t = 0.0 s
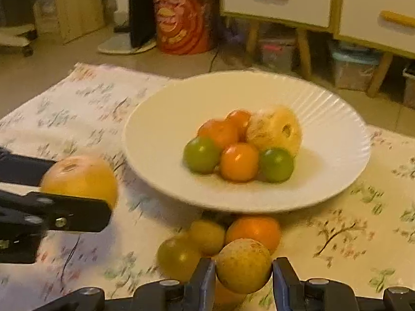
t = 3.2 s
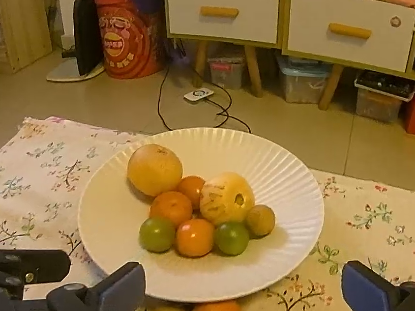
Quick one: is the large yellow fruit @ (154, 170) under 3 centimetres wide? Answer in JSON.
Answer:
{"value": false}
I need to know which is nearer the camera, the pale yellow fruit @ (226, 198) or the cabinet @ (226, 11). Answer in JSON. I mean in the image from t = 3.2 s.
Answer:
{"value": "pale yellow fruit"}
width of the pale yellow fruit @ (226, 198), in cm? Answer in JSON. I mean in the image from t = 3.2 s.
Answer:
{"value_cm": 4.8}
